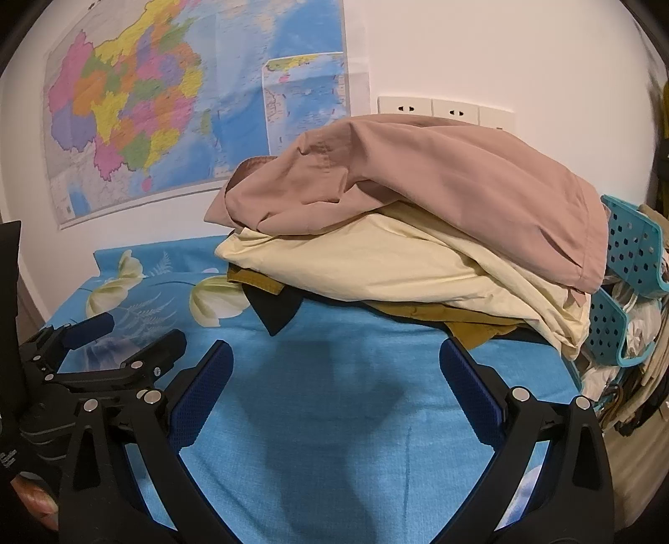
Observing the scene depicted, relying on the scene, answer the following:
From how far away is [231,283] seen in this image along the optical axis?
0.40m

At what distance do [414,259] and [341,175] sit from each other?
0.408ft

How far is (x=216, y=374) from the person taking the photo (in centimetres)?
9.0

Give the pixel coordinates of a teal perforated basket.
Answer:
(631, 247)

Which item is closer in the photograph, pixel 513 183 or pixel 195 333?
pixel 513 183

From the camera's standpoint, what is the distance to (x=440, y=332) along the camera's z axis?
0.894 feet

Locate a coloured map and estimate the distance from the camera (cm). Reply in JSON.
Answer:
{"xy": [188, 105], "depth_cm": 32.7}

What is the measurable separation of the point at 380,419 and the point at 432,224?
0.19m

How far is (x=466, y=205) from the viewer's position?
8.15 inches

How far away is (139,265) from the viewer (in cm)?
47.9

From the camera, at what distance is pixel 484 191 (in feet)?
0.65

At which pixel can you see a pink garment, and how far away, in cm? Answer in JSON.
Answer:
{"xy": [439, 184], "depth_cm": 21.0}

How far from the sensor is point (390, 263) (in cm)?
24.5

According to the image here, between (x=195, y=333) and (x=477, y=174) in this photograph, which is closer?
(x=477, y=174)

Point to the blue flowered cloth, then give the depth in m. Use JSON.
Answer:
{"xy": [335, 419], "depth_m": 0.205}

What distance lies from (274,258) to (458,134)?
0.25 m

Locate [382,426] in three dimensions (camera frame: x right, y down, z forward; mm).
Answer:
(43, 137, 194)

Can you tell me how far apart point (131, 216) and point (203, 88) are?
0.32 meters

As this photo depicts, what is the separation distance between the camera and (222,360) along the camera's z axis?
0.10 m

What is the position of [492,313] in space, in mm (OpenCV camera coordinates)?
(165, 45, 230)

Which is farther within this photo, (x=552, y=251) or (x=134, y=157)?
(x=134, y=157)
